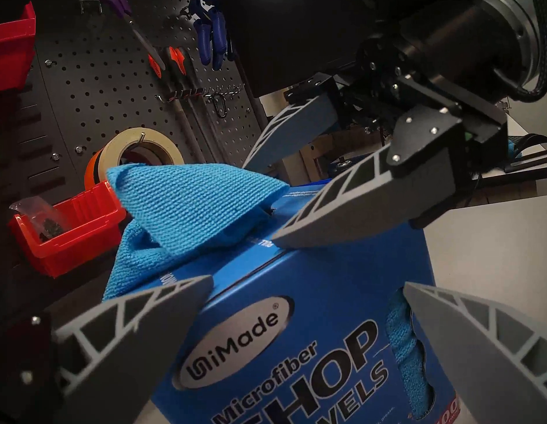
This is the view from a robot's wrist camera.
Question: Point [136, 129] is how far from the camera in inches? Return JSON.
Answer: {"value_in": 15.0}

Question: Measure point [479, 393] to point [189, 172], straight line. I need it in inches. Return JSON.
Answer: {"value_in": 5.9}

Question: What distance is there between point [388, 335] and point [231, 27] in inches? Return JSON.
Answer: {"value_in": 22.8}

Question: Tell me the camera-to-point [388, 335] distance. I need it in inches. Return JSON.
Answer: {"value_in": 6.1}

